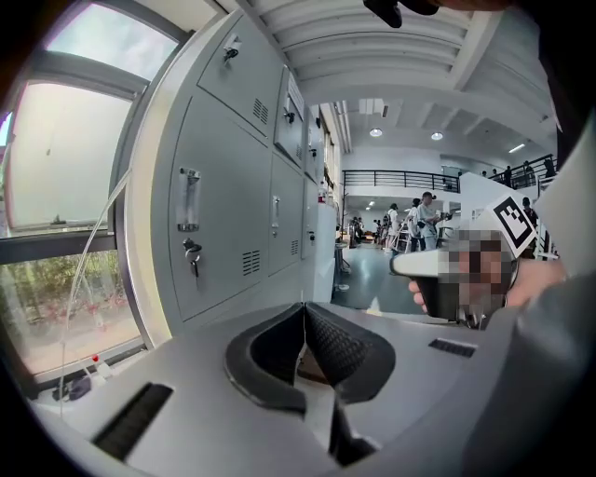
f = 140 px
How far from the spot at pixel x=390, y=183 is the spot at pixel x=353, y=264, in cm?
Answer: about 471.4 cm
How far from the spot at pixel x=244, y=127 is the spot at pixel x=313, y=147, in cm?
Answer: about 57.9 cm
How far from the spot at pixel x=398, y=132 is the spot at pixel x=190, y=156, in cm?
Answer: about 740.7 cm
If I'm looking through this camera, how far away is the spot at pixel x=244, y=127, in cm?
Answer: about 29.5 cm
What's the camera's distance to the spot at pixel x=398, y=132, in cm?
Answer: about 441.5 cm
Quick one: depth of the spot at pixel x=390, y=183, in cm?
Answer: about 533.1 cm
